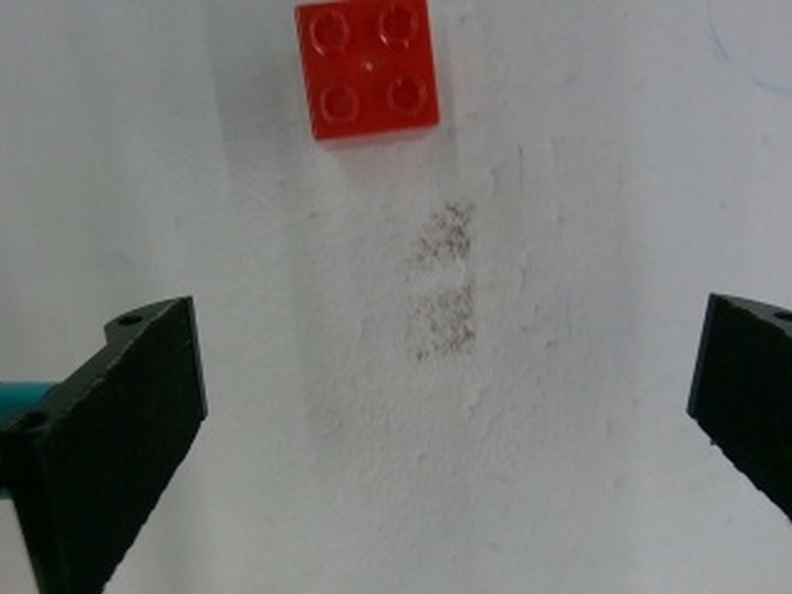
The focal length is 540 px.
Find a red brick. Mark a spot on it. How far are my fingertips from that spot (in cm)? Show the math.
Where the fingertips would meet: at (430, 328), depth ~ 11.2 cm
Red brick: at (365, 68), depth ~ 12.9 cm
Ahead = object depth - fingertip depth = 12.9 - 11.2 = 1.7 cm
Right of the fingertips ~ -1.4 cm
Down from the fingertips ~ -6.2 cm
Straight-line distance = sqrt(ahead**2 + right**2 + down**2) = sqrt(1.7**2 + (-1.4)**2 + (-6.2)**2) = 6.6 cm
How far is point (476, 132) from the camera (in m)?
0.175
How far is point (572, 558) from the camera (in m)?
0.210
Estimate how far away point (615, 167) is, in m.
0.180
